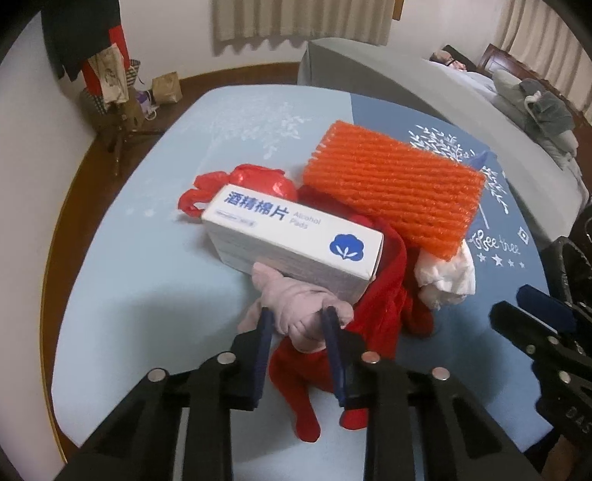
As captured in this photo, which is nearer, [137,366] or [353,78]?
[137,366]

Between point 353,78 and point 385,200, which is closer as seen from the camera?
point 385,200

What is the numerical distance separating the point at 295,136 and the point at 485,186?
0.973ft

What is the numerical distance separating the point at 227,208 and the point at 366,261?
0.278 ft

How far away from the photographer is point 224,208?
5.30 inches

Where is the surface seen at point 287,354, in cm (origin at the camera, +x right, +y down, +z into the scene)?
(-0.6, 6.9, 13.0)

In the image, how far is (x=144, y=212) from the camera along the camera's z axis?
0.658 feet

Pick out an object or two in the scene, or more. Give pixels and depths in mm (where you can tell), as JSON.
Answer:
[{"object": "crumpled white bag", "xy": [447, 276], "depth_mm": 116}, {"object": "grey bed", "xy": [412, 77], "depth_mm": 745}, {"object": "blue table", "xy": [145, 260], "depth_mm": 172}, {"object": "orange foam net", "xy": [393, 188]}]

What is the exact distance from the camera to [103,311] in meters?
0.143

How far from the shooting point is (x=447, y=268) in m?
0.116

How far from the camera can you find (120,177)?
0.962m

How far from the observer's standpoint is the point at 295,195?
0.182 m

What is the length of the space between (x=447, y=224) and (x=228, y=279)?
15.4cm

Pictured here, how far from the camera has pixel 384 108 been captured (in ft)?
1.153

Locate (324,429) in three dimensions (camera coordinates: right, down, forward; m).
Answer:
(0.019, 0.122, 0.114)

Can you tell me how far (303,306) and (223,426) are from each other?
0.252 ft

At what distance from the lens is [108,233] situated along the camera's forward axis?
185 mm

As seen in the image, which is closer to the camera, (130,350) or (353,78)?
(130,350)
